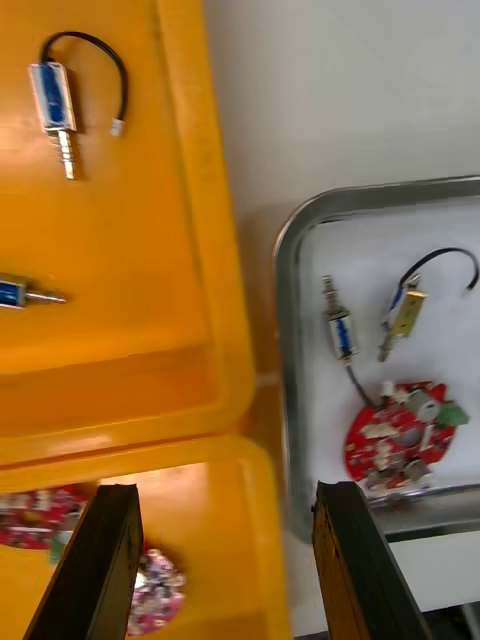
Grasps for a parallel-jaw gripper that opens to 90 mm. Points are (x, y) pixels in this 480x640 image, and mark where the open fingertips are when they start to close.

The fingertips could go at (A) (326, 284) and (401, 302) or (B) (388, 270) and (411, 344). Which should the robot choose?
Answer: B

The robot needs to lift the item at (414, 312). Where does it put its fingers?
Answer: [[368, 318], [416, 328]]

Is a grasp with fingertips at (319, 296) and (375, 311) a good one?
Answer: No

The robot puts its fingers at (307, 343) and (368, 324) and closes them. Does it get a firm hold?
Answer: Yes

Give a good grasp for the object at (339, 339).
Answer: [[310, 340], [363, 323]]

